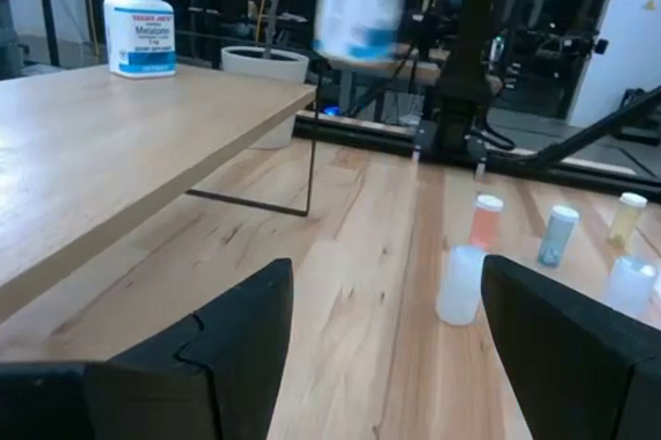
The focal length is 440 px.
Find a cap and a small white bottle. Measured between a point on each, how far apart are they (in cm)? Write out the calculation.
Cap: at (630, 198), depth ≈ 53.1 cm
Small white bottle: at (140, 15), depth ≈ 35.8 cm
Offset in the image plane ≈ 53.7 cm
Depth offset = 53.1 − 35.8 = 17.3 cm
Distance = √(offset in the image plane² + depth offset²) = √(53.7² + 17.3²) = 56.4 cm
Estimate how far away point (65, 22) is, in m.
3.360
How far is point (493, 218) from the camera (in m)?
0.452
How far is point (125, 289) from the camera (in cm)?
35.0
